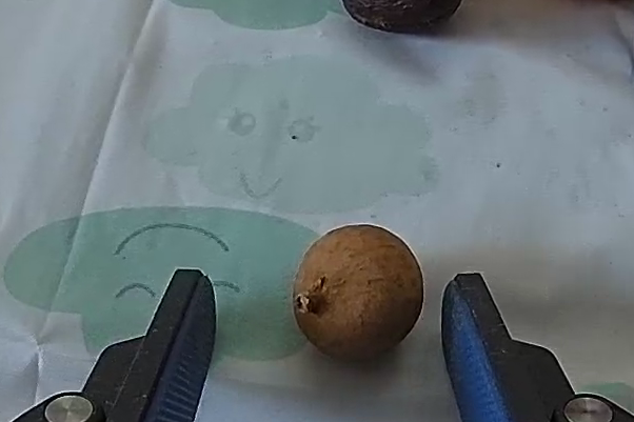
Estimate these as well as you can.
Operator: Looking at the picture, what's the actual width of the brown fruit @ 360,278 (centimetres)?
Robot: 2.3 cm
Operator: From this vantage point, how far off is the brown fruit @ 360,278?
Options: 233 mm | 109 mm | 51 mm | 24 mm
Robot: 109 mm
